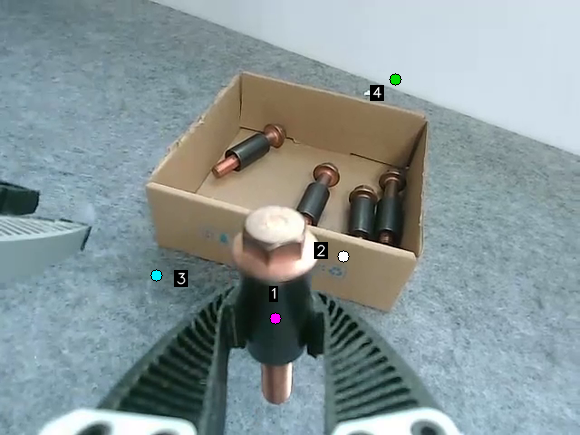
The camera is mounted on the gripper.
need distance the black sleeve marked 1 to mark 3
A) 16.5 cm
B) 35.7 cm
A
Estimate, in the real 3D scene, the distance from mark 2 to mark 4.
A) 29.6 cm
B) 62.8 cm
A
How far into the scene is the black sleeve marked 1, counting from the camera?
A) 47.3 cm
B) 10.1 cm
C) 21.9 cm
B
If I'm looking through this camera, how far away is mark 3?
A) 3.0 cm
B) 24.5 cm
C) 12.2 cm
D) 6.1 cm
B
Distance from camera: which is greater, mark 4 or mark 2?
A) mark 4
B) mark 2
A
